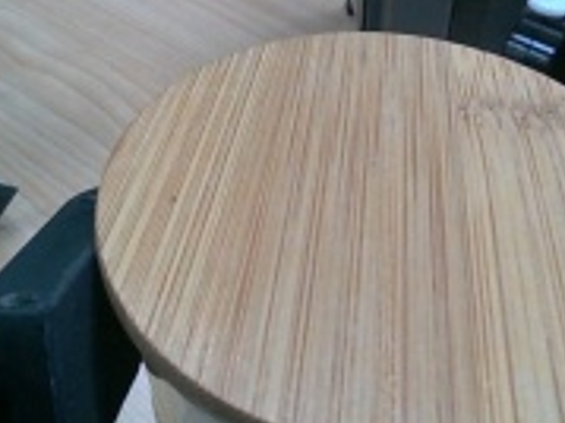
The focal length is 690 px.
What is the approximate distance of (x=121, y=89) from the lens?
0.366m

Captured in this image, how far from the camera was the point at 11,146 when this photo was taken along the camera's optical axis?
0.339 metres

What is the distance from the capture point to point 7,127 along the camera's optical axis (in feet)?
1.145

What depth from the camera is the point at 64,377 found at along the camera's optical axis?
0.234ft

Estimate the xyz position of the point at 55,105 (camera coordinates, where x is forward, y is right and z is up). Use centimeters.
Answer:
(35.9, -11.7, 5.5)

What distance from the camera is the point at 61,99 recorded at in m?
0.363

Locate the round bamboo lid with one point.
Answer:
(399, 257)

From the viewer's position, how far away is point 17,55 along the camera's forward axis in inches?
15.41

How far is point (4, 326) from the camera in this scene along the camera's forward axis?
0.067m

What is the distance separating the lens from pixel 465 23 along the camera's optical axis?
242mm

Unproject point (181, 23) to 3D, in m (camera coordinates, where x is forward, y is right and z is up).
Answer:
(0.406, -0.059, 0.112)
